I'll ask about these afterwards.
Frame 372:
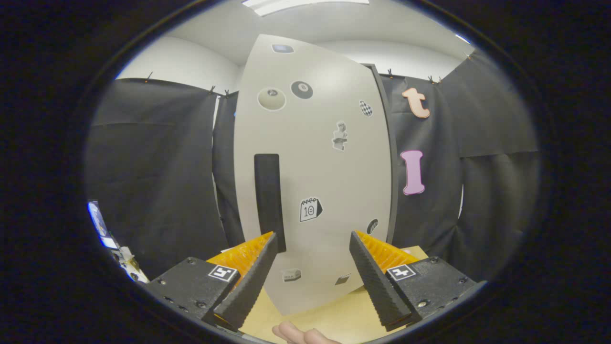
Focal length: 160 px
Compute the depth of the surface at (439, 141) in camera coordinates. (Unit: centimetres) 78 centimetres
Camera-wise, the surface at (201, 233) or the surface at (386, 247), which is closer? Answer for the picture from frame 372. the surface at (386, 247)
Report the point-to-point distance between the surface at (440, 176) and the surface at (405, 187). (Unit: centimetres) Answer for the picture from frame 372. 30 centimetres
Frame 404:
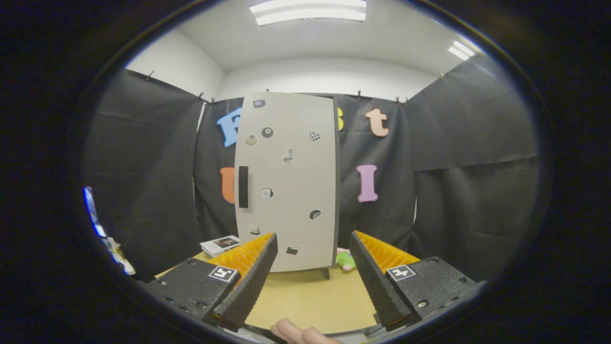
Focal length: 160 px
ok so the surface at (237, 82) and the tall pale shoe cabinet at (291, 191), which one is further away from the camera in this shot the surface at (237, 82)
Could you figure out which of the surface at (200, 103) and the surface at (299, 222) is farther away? the surface at (200, 103)
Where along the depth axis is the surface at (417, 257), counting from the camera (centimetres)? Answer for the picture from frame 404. 89 centimetres
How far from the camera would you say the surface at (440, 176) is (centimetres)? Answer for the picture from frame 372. 79 centimetres
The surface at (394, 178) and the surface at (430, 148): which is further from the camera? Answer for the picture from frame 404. the surface at (394, 178)
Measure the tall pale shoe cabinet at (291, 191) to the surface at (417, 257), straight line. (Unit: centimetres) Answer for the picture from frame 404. 121 centimetres
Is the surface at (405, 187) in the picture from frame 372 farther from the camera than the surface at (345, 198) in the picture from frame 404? no
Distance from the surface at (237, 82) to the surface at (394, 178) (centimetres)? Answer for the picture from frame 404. 234 centimetres
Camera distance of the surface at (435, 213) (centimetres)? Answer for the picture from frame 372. 81 centimetres
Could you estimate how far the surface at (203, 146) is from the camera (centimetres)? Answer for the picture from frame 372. 93 centimetres
